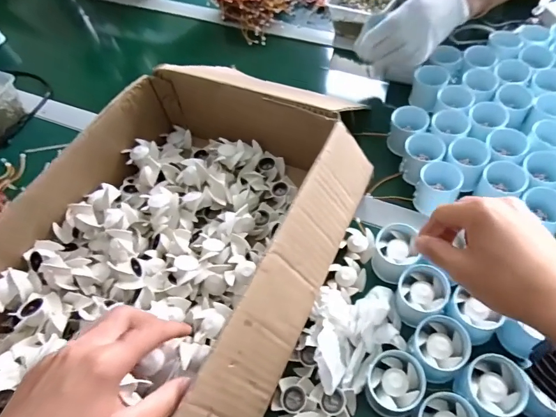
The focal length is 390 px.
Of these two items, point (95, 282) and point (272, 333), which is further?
point (95, 282)

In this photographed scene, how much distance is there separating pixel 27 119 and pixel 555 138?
828 mm

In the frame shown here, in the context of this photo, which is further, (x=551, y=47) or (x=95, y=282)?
(x=551, y=47)

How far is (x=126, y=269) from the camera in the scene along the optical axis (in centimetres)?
43.8

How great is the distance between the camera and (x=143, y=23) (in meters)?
1.01

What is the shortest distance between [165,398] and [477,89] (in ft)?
1.84

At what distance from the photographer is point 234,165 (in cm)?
52.0

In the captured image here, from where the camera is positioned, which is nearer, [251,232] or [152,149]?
[251,232]

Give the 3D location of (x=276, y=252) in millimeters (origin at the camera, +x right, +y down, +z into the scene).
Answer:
(0, 41, 370)

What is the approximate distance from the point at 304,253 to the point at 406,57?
38.1 centimetres

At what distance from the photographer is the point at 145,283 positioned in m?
0.45

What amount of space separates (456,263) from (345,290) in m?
0.16

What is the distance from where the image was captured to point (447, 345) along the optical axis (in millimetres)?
365

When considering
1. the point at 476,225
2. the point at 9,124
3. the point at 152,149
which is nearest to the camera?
the point at 476,225

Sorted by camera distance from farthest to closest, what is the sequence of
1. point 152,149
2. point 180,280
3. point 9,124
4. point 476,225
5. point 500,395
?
point 9,124 > point 152,149 > point 180,280 > point 500,395 > point 476,225

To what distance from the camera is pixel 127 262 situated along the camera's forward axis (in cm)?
44.1

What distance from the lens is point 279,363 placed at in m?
0.37

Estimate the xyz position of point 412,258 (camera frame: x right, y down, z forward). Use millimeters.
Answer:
(151, 56, 424)

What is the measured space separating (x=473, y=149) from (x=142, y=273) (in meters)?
0.44

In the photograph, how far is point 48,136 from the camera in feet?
2.50

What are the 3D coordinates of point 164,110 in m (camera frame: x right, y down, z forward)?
(-0.161, -0.143, 0.596)

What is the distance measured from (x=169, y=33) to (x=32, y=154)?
521 millimetres

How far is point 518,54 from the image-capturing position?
57.6 centimetres
